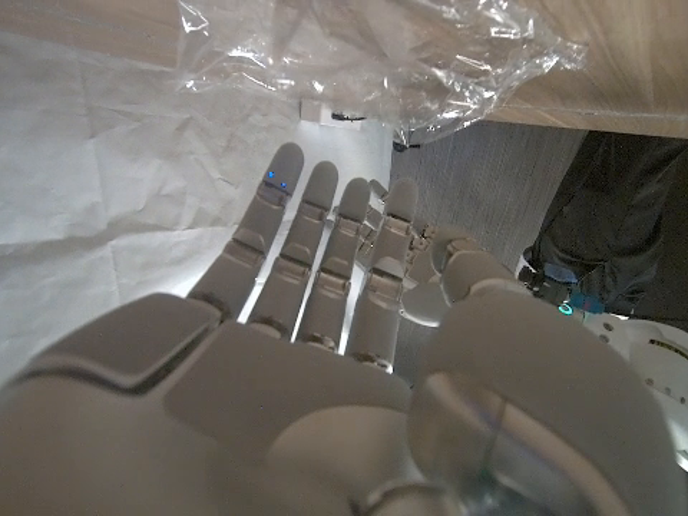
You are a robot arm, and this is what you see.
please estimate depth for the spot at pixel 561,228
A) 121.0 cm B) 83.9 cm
B
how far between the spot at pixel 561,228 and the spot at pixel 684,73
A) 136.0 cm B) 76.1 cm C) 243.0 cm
B
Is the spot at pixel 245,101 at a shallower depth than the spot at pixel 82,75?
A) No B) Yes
A
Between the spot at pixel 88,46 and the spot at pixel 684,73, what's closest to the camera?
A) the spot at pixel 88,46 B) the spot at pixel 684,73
B
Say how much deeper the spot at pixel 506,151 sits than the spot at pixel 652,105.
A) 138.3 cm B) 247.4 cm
A
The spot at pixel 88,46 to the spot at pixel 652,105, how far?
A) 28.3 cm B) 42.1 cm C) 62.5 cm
C
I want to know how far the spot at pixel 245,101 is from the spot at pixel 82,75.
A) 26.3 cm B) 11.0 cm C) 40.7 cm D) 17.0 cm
A
